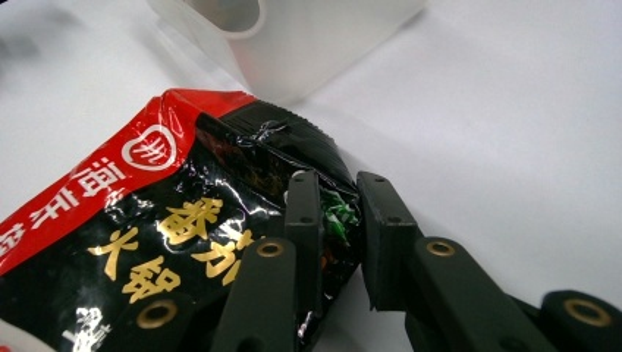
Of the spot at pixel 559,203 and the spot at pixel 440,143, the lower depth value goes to the spot at pixel 559,203.
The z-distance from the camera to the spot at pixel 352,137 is 15.5 centimetres.
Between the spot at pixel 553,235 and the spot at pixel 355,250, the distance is 7.5 centimetres.
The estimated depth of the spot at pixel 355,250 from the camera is 8.7 centimetres.
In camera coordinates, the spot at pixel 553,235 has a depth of 10.9 centimetres.
